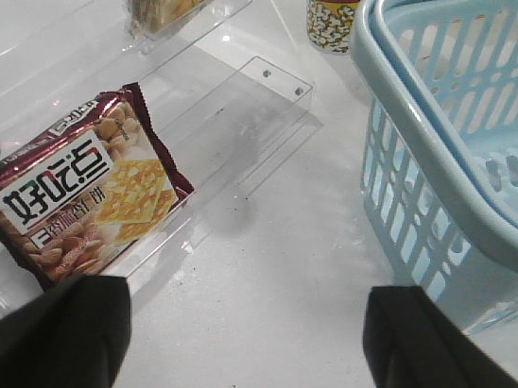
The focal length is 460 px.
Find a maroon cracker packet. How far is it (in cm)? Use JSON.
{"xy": [96, 183], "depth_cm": 33.9}
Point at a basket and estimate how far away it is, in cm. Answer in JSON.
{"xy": [457, 71], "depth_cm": 38.0}
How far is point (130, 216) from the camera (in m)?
0.373
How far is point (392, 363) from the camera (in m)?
0.091
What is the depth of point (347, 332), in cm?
36.8
